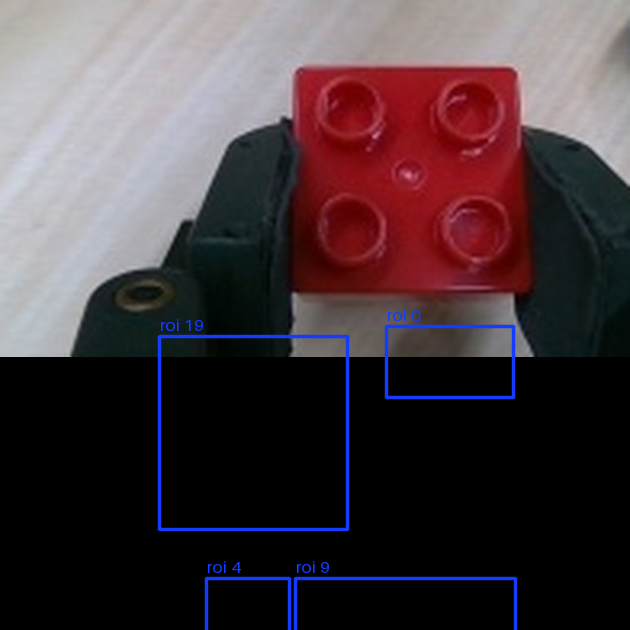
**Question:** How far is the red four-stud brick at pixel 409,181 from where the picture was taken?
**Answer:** 9.0 cm.

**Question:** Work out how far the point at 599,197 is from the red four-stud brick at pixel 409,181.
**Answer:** 2.3 cm.

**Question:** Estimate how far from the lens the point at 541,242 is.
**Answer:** 8.5 cm.

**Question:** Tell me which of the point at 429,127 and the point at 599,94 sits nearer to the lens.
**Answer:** The point at 429,127.

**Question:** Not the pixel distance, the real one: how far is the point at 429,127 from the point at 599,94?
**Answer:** 5.8 cm.

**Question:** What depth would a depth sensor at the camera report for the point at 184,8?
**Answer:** 14.2 cm.

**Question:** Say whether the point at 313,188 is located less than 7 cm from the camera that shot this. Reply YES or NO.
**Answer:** NO.

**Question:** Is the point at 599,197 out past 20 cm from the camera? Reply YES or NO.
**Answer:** NO.

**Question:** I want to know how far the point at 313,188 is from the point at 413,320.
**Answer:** 4.2 cm.

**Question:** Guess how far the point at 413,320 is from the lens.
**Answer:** 12.2 cm.

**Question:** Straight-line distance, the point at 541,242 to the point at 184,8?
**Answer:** 9.0 cm.

